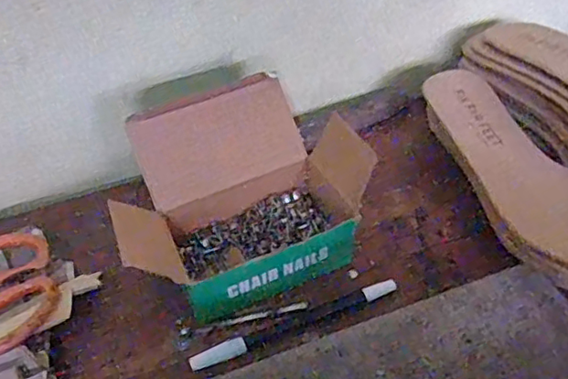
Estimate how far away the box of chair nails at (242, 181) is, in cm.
41.8
